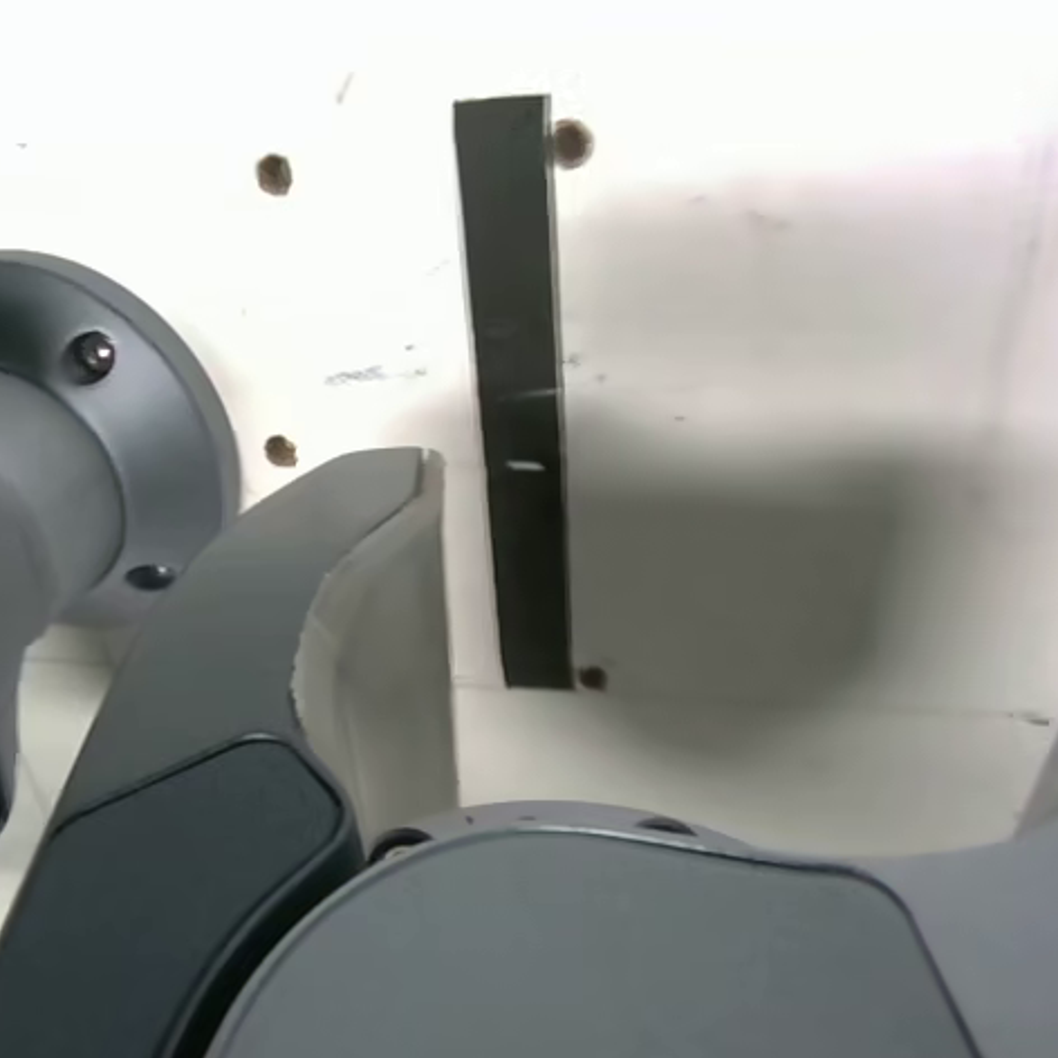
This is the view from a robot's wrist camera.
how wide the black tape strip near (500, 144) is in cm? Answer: 1.9 centimetres
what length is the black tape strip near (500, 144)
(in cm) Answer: 14.8 centimetres
